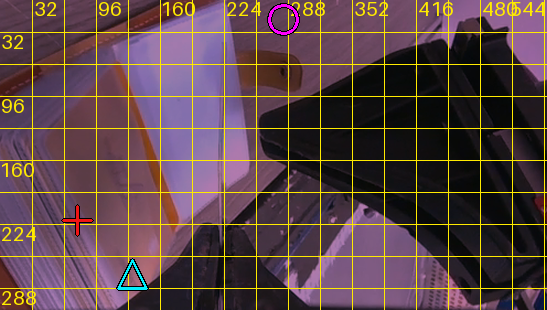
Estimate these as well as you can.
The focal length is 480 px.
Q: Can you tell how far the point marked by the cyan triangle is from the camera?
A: 182 mm
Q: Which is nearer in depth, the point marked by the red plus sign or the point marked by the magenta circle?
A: The point marked by the red plus sign
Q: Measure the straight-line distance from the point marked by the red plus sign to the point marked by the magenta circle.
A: 213 mm
